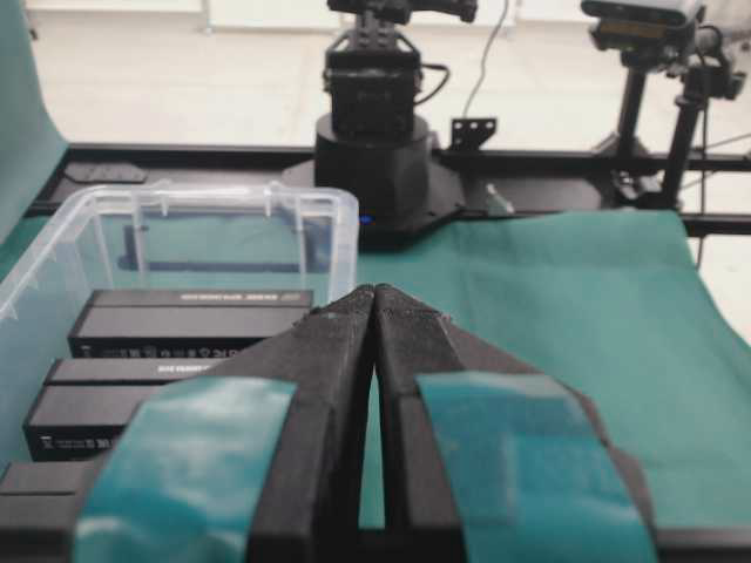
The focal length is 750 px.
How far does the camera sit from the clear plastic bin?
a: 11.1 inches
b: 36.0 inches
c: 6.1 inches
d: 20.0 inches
d: 20.0 inches
